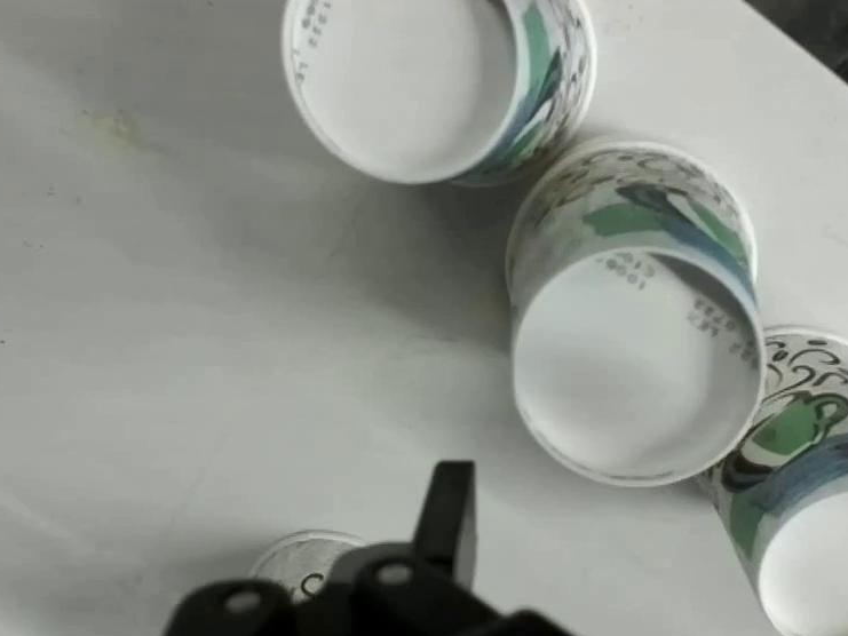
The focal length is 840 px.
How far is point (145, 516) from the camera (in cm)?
39.2
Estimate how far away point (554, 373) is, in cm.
22.3
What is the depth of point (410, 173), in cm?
21.3
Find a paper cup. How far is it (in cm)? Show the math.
Position in the image: (628, 259)
Edges: (513, 321), (757, 305)
Apparent span = sqrt((757 - 513)^2 + (321 - 305)^2) = 245 px
Real span ≈ 6.2 cm
Depth = focal length * real span / apparent span = 840 * 6.2 / 245 = 21.3 cm
